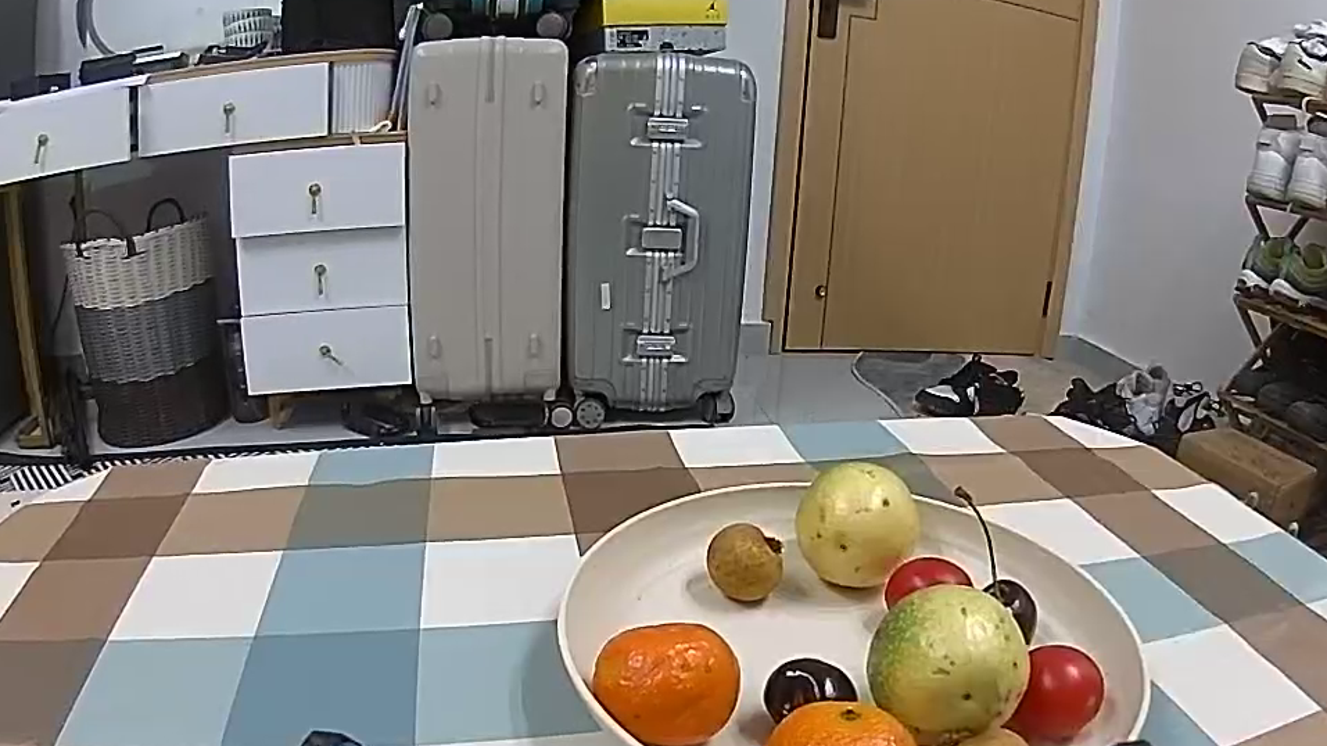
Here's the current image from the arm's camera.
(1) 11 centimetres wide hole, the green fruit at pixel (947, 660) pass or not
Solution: yes
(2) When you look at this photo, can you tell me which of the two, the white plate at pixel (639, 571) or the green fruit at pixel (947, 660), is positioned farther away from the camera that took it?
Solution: white plate
